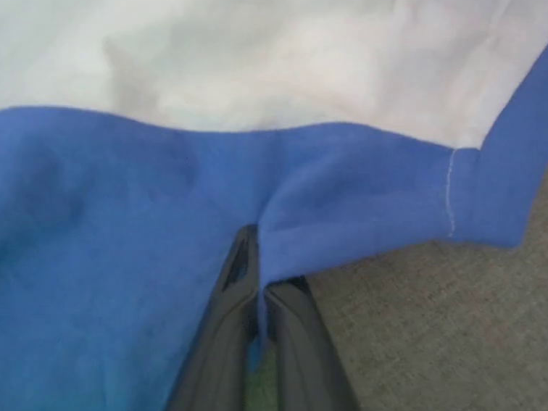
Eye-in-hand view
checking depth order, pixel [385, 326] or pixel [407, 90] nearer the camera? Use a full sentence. Comparing pixel [385, 326] with pixel [407, 90], the nearer to the camera is pixel [385, 326].
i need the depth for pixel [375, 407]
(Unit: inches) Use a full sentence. The distance from the camera to pixel [375, 407] is 3.8 inches.
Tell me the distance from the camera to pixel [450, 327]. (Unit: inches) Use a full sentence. The picture puts pixel [450, 327] at a depth of 4.2 inches.
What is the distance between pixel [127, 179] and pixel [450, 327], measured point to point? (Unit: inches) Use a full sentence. The distance of pixel [127, 179] from pixel [450, 327] is about 4.2 inches.
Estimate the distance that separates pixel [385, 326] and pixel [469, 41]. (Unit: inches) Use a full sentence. The 3D distance between pixel [385, 326] and pixel [469, 41] comes to 4.6 inches.
